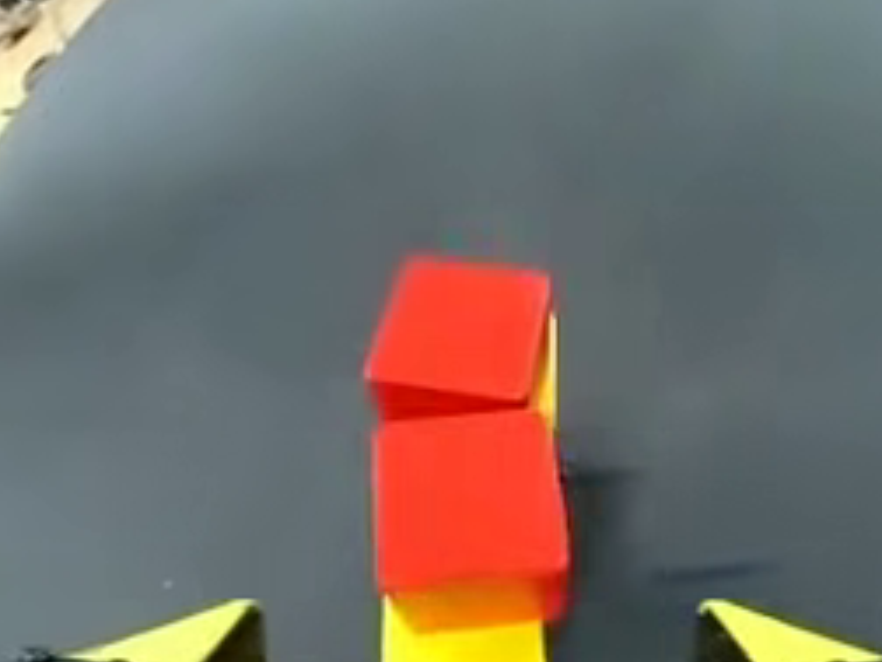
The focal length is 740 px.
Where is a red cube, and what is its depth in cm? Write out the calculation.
Position in the image: (463, 323)
Edge pixels: (376, 334), (543, 352)
Span in pixels = sqrt((543 - 376)**2 + (352 - 334)**2) = 168 px
Physical span ~ 3.1 cm
Distance from the camera = focal length * physical span / span in pixels = 740 * 3.1 / 168 = 13.7 cm
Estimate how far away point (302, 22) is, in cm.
44.4
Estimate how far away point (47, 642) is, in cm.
21.2
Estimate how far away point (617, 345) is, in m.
0.28
